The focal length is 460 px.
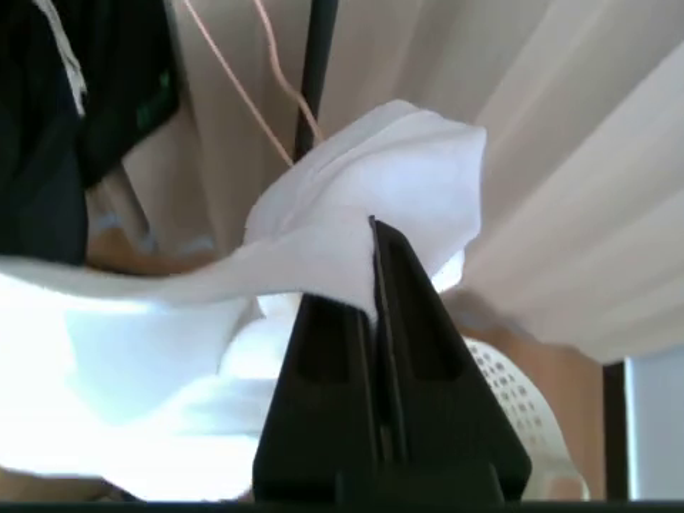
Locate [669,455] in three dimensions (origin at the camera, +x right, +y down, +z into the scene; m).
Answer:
(0.784, 0.477, 1.111)

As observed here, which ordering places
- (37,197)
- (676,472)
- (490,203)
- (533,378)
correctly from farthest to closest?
(533,378), (676,472), (490,203), (37,197)

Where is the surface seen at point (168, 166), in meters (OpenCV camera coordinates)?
(-0.362, -0.189, 0.957)

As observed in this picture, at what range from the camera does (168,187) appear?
1028mm

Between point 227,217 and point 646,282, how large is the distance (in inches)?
36.17

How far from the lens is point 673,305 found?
40.33 inches

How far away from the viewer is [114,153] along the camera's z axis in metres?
0.721

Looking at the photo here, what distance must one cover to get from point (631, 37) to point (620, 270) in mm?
573

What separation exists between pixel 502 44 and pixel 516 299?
2.581 feet

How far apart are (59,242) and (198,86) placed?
1.028 feet

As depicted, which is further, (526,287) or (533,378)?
(533,378)

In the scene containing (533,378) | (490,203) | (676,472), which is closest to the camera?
(490,203)

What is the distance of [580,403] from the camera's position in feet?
4.400

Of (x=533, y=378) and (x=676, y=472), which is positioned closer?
(x=676, y=472)

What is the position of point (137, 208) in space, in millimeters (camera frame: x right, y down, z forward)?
(-516, -120, 1150)

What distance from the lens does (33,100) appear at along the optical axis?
49.7cm

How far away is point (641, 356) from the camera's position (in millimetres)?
1274

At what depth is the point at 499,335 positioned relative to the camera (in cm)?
139.1

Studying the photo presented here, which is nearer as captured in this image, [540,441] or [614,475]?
[540,441]

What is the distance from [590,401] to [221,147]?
48.75 inches

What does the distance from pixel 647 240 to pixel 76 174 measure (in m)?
0.942

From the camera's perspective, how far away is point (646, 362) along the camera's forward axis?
4.104 ft

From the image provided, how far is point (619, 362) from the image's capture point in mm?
1346
